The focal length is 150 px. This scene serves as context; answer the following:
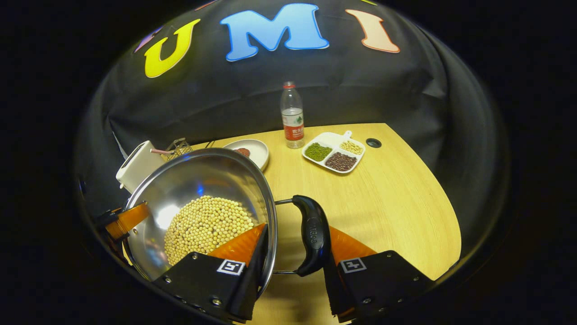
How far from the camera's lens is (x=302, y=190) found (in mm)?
328

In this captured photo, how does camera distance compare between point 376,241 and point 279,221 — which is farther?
point 279,221

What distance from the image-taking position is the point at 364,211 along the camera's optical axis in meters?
0.26

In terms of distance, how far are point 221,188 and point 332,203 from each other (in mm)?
221

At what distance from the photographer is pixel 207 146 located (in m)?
0.53

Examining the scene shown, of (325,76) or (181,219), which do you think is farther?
(325,76)

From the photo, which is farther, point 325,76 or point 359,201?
point 325,76

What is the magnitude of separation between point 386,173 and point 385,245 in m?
0.21

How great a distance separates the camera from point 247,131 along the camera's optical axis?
1.810 ft

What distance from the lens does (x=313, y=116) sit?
0.49 metres

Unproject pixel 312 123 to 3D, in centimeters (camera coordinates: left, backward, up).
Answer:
(-8.7, -51.9, 18.1)

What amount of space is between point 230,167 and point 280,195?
0.17 metres

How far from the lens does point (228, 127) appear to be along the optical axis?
0.53 meters

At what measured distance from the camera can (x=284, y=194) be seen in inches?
12.94

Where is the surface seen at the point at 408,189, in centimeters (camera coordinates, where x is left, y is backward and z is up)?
(-29.5, -26.4, -6.6)

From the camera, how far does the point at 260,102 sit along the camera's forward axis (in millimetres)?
459

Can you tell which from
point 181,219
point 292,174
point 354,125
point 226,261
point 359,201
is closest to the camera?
point 226,261

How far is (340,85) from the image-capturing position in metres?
0.40

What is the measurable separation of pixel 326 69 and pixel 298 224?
1.672 ft

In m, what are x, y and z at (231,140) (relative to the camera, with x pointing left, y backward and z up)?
(0.240, -0.549, 0.121)

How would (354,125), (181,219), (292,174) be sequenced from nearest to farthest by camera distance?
1. (181,219)
2. (292,174)
3. (354,125)

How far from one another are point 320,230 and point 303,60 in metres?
0.50

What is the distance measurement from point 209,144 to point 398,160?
27.86 inches
